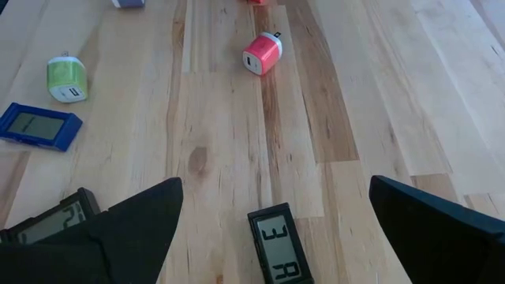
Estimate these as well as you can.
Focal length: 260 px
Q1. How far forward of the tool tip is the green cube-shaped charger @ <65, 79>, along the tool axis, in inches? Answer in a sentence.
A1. The fingertips would draw level with the green cube-shaped charger @ <65, 79> after a forward move of 6.0 in.

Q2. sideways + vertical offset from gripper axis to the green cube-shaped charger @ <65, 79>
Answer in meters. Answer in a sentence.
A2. The in-plane displacement from the gripper axis to the green cube-shaped charger @ <65, 79> amounts to 0.195 m to the left and 0.026 m up.

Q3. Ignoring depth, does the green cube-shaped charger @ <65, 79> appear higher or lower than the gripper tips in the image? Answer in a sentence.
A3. The green cube-shaped charger @ <65, 79> is higher in the image.

